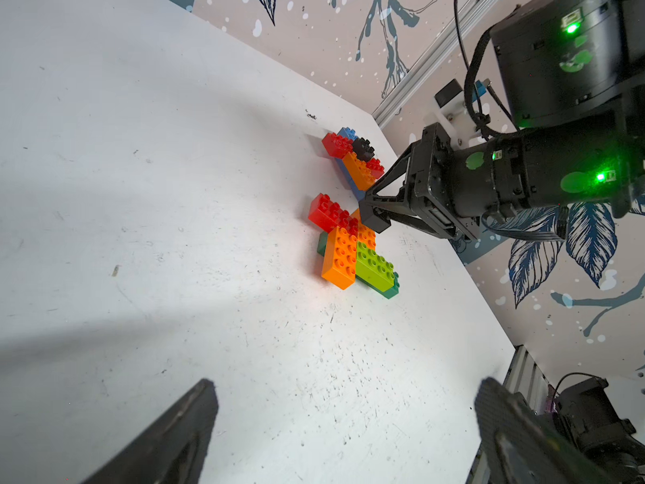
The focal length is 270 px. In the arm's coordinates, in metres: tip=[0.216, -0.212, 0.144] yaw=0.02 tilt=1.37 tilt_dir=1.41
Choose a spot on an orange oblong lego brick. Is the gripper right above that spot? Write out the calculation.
Orange oblong lego brick: pixel (340, 259)
Spot straight below the gripper: (202, 460)
Offset right in the image ≈ 0.067 m
Offset up in the image ≈ 0.164 m
Image right, in the arm's axes = (cos(yaw), sin(yaw)) = (cos(0.02), sin(0.02)) = (1.000, 0.020)
Image up, in the arm's axes = (-sin(yaw), cos(yaw)) = (-0.020, 1.000)
Move = offset right × image right + offset up × image up = 0.067 × (1.000, 0.020) + 0.164 × (-0.020, 1.000) = (0.064, 0.165) m
Target = tip + move = (0.216, -0.212) + (0.064, 0.165) = (0.280, -0.047) m
Distance to move = √(0.064² + 0.165²) = 0.177 m
Lined up (within 0.02 m)? 0.177 ≥ 0.02, so no
